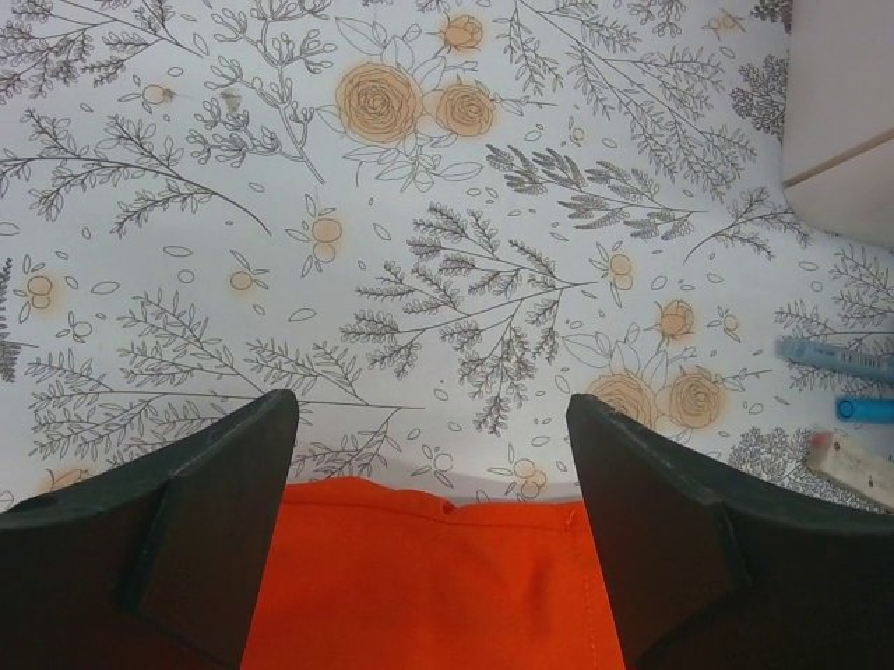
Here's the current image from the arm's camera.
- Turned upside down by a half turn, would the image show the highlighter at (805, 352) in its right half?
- no
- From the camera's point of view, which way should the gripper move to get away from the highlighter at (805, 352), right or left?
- left
